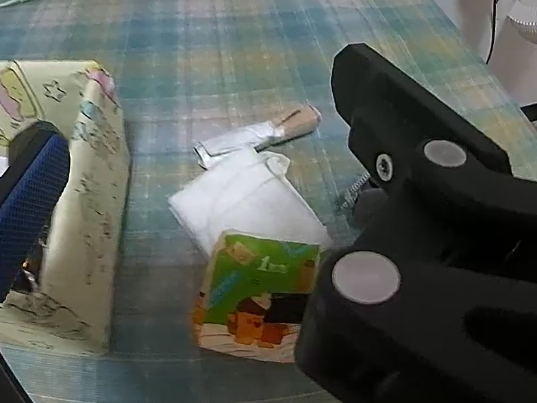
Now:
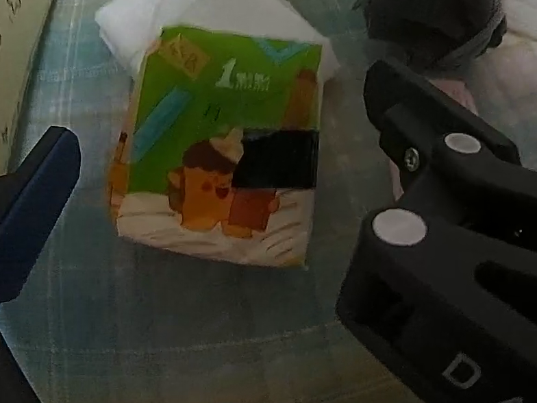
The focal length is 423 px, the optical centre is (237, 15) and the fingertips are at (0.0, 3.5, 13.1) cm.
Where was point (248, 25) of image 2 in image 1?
[277, 231]
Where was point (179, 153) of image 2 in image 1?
[234, 304]
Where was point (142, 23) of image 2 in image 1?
[203, 210]
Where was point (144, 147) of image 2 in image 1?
[215, 301]
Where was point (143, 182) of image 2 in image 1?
[213, 319]
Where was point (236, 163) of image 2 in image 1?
[266, 310]
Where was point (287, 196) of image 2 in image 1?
[293, 327]
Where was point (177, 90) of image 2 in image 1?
[235, 271]
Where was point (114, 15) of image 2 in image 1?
[182, 201]
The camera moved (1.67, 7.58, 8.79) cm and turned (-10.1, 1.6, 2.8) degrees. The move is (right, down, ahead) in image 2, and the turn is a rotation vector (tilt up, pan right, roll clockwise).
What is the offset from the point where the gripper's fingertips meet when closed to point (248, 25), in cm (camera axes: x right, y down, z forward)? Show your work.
Match in image 1: (277, 231)
Lens distortion: too large to triangulate
Estimated depth ≈ 16.9 cm
Right of the camera = (x − centre x) × depth ÷ focal length = (248 − 237) × 16.9 ÷ 423 = 0.4 cm
Down from the camera = (y − centre y) × depth ÷ focal length = (25 − 15) × 16.9 ÷ 423 = 0.4 cm
Offset = (right, down, depth) − fingertips = (0.4, 0.4, 16.9) − (0.0, 3.5, 13.1) = (0.4, -3.1, 3.8) cm
Between the fingers? no
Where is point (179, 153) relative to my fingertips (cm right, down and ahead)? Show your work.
Match in image 1: (234, 304)
Lens distortion: too large to triangulate
Estimated depth ≈ 11.7 cm
Right of the camera ≈ -1.7 cm
Down from the camera ≈ 4.0 cm
Offset = (right, down, depth) − fingertips = (-1.7, 4.0, 11.7) − (0.0, 3.5, 13.1) = (-1.7, 0.5, -1.4) cm
Between the fingers? yes
